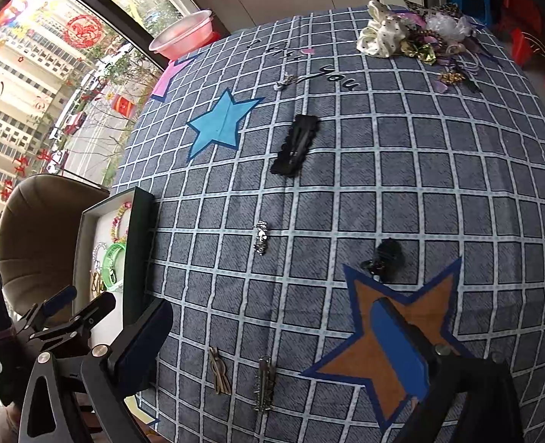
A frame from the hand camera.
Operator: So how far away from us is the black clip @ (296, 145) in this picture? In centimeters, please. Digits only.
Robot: 23.9
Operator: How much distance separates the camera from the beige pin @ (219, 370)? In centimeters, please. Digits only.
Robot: 20.1
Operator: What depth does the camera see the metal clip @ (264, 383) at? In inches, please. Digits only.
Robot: 7.0
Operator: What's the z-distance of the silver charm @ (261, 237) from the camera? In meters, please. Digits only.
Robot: 0.228
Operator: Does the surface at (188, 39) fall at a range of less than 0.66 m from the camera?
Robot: no
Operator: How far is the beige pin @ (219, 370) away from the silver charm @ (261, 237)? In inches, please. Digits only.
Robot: 5.7
